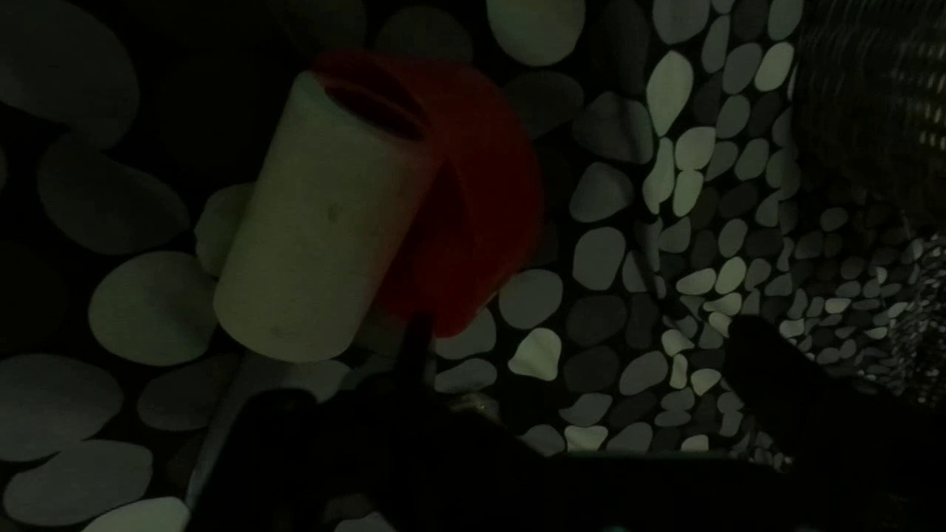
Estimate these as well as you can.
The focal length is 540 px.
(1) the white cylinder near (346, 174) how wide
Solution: 5.5 cm.
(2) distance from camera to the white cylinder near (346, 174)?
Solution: 18.2 cm.
